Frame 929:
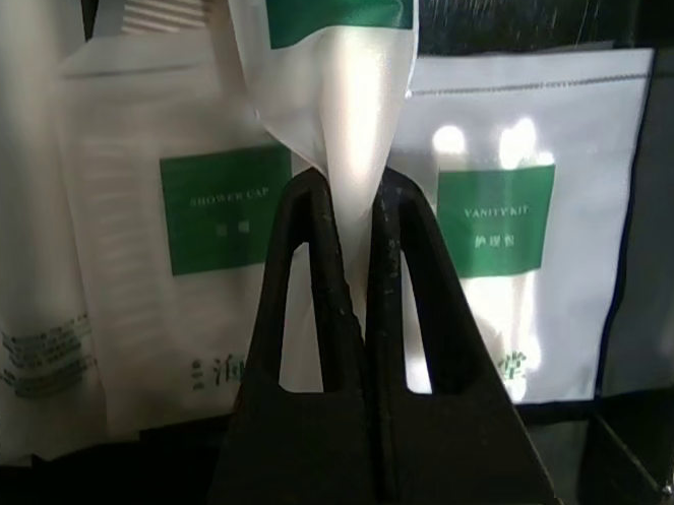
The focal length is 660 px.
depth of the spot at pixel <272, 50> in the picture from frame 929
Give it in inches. The depth is 4.4 inches.
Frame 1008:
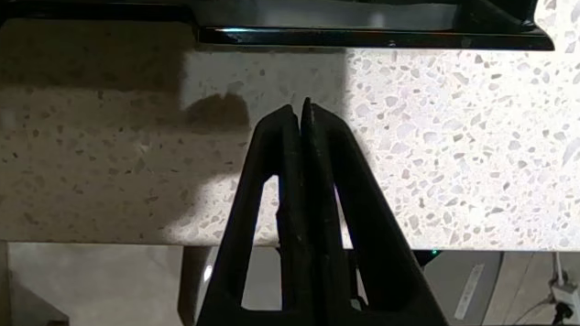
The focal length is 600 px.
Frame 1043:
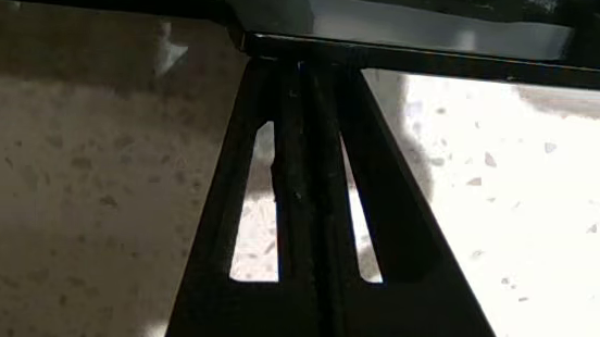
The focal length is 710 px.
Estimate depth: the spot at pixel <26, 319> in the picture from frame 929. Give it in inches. Close to 5.6 inches.
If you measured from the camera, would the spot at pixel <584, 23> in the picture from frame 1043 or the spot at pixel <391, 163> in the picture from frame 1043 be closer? The nearer one is the spot at pixel <391, 163> in the picture from frame 1043.
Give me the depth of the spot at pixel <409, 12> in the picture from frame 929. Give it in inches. 4.2 inches, roughly.
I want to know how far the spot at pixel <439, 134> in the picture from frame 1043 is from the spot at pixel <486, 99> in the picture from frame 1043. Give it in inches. About 0.6 inches apart.
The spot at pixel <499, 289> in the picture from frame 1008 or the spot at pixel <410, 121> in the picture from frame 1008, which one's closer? The spot at pixel <410, 121> in the picture from frame 1008 sits closer.
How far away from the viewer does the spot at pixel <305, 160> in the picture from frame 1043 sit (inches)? The spot at pixel <305, 160> in the picture from frame 1043 sits about 4.1 inches away.
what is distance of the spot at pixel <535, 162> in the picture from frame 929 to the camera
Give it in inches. Around 6.1 inches.
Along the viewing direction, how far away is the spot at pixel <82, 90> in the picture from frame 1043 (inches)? 6.1 inches from the camera.
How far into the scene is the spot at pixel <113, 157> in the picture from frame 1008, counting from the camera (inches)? It's 7.4 inches away.
